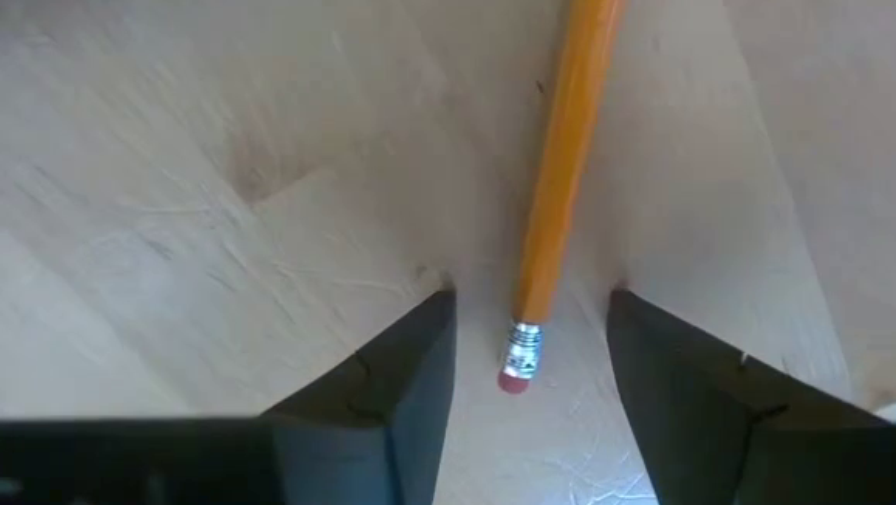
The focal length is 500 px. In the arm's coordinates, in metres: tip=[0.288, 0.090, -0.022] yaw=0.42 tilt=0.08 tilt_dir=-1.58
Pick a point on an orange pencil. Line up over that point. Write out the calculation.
Orange pencil: at (573, 135)
Going straight down, the gripper lands at: (540, 320)
Gap right in the picture: about 0.003 m
Gap up in the picture: about 0.043 m
Picture right, in the arm's axes = (cos(yaw), sin(yaw)) = (cos(0.42), sin(0.42)) = (0.913, 0.408)
Picture up, in the arm's axes = (-sin(yaw), cos(yaw)) = (-0.408, 0.913)
Move = gap right * picture right + gap up * picture up = 0.003 * (0.913, 0.408) + 0.043 * (-0.408, 0.913) = (-0.015, 0.040) m
New position = tip + move = (0.288, 0.090) + (-0.015, 0.040) = (0.273, 0.130) m
Distance to move = sqrt((-0.015)^2 + 0.040^2) = 0.043 m
Lined up before moving (within 0.02 m)? 0.043 >= 0.02, so no
